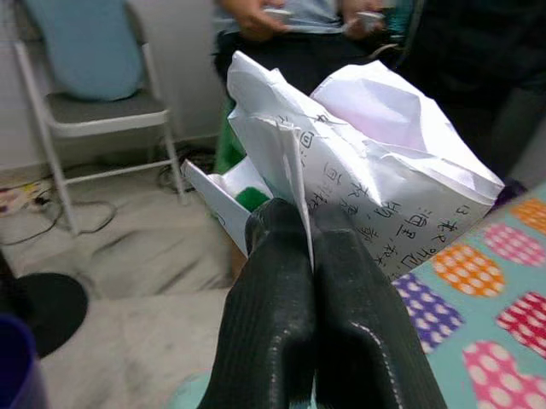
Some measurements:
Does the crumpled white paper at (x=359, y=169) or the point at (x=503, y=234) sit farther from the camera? the point at (x=503, y=234)
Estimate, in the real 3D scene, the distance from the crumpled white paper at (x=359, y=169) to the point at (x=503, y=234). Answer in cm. 72.8 cm
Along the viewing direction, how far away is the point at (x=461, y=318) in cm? 50.5 cm
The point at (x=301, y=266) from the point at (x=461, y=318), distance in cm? 54.4 cm
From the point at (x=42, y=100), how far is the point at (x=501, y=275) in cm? 128.7 cm
